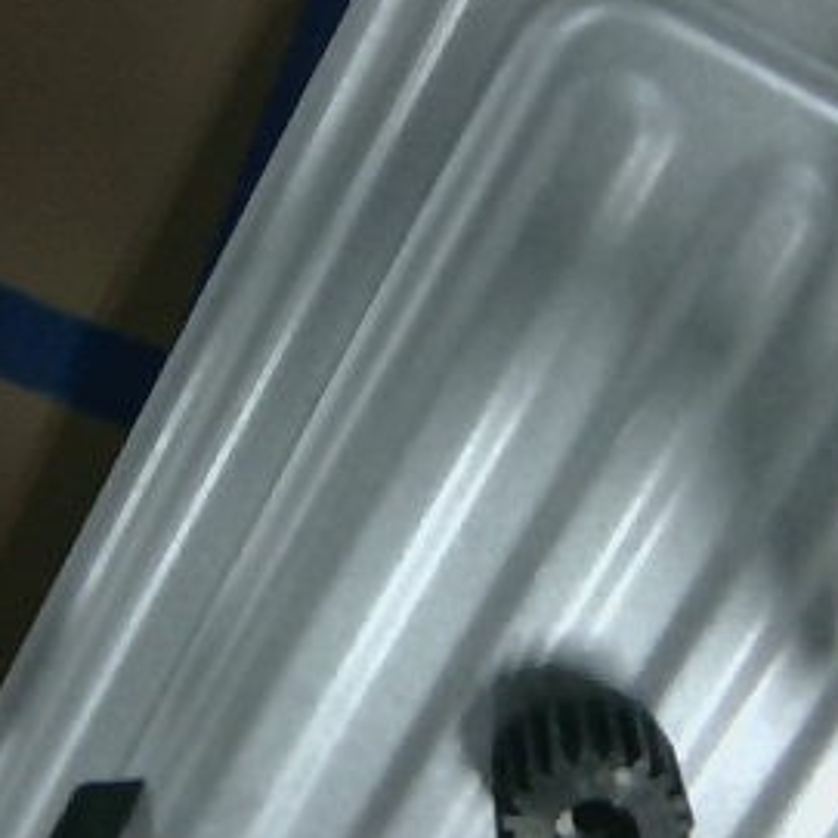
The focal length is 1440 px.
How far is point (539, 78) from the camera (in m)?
0.15
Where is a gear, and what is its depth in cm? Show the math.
Pixel: (592, 796)
Endpoints: (499, 830), (678, 782)
Span in the image = sqrt((678 - 499)**2 + (830 - 782)**2) = 185 px
Actual span ~ 2.0 cm
Depth = focal length * actual span / span in the image = 1440 * 2.0 / 185 = 15.6 cm
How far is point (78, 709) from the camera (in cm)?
16.1
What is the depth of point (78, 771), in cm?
16.4
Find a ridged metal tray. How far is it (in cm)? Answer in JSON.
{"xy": [749, 313], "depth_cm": 15.5}
